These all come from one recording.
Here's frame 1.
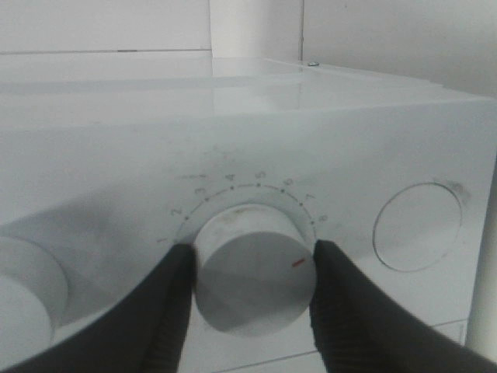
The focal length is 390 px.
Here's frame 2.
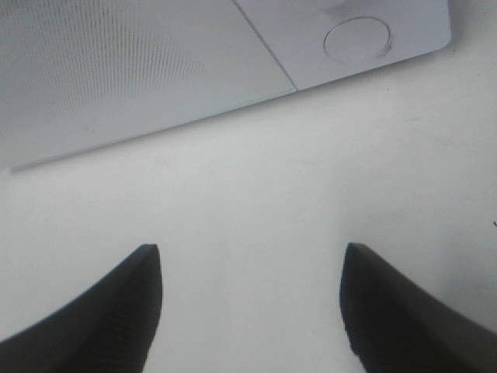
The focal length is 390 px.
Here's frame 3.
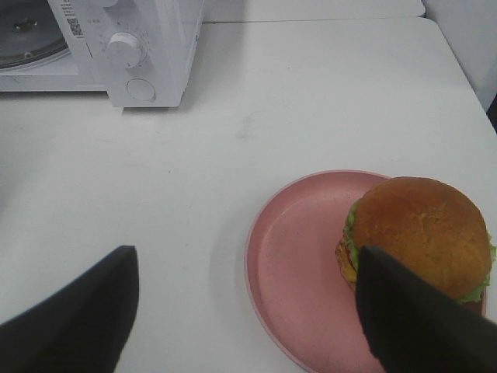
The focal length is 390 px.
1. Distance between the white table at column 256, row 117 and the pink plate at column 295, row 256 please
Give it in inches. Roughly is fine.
9 inches
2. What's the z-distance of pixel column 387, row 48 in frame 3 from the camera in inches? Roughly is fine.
24 inches
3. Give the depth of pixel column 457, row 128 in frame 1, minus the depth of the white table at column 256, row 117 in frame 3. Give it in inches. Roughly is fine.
-16 inches
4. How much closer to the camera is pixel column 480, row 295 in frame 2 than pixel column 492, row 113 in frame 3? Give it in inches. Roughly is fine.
14 inches
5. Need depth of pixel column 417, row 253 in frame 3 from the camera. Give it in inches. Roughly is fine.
11 inches
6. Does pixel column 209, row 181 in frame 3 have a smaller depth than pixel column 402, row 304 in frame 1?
No
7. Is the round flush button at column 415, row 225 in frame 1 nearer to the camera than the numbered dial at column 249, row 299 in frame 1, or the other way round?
The numbered dial
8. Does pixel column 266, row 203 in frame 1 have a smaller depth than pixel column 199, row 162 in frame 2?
Yes
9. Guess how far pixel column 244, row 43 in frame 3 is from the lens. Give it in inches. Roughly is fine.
26 inches
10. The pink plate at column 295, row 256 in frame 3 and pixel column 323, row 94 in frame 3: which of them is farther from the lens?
Pixel column 323, row 94 in frame 3
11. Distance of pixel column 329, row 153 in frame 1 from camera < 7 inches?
Yes
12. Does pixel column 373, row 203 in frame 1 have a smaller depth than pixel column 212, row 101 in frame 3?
Yes
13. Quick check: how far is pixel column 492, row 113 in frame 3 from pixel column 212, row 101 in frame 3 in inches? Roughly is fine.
15 inches
